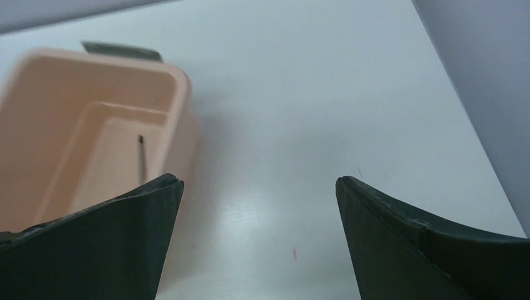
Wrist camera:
Input: For this frame, decide whether the end effector is aligned with the bin at (180, 79) to within 2 in. Write 1 for yes and 0 for no.
Output: 0
Input: please estimate depth for the bin at (180, 79)
Output: Around 10.7 in.
